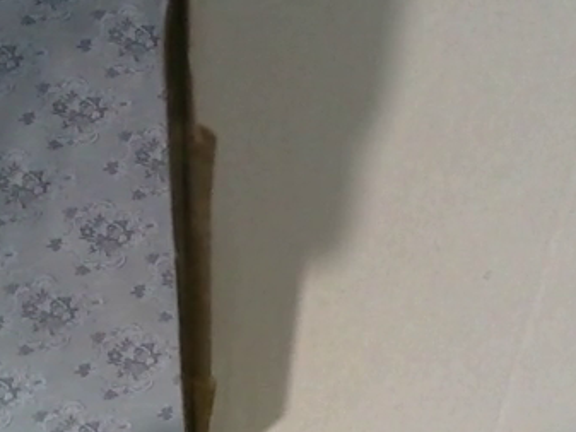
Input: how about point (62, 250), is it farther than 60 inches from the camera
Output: No
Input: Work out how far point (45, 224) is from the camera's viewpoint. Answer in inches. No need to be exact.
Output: 23
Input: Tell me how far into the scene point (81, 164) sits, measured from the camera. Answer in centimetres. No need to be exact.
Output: 59
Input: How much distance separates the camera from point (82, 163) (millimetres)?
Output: 594
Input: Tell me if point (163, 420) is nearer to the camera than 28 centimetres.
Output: No
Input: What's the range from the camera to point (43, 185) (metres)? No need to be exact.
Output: 0.58
